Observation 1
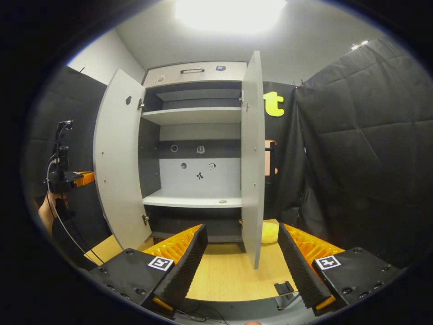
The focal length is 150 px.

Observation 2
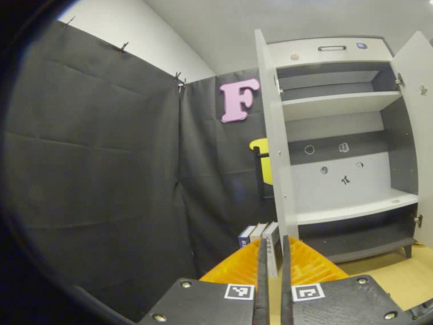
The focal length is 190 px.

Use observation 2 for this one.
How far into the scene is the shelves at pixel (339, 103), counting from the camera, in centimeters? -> approx. 54 centimetres
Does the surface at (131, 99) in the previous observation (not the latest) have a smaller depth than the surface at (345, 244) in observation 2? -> yes
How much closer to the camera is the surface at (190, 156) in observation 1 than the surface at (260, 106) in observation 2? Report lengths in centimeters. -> 24 centimetres
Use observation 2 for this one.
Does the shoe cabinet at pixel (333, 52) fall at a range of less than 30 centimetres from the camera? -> no
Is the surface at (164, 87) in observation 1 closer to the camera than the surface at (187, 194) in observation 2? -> yes
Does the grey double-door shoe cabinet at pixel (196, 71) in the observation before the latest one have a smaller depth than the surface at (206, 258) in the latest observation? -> yes
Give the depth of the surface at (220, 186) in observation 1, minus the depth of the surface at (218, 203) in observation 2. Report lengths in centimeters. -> -33 centimetres
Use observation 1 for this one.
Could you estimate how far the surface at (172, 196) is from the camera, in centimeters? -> approx. 67 centimetres
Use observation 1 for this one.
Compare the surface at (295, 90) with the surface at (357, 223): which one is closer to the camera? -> the surface at (357, 223)
